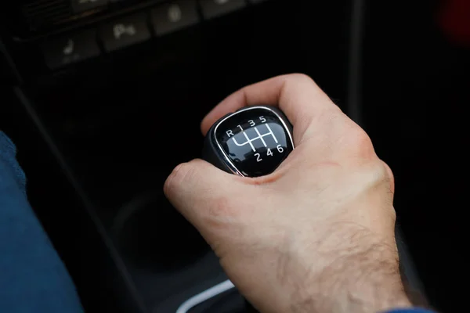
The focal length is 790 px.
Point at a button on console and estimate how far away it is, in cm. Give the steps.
Pixel: (70, 48)
Edge pixels: (44, 56), (95, 41)
Span in pixels = √((95 − 44)² + (56 − 41)²) = 53 px
Physical span ≈ 2.9 cm
Distance = focal length × physical span ÷ span in pixels = 790 × 2.9 ÷ 53 = 43.2 cm
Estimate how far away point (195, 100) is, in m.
0.52
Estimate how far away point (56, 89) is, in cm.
45.0
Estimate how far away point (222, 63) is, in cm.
50.3
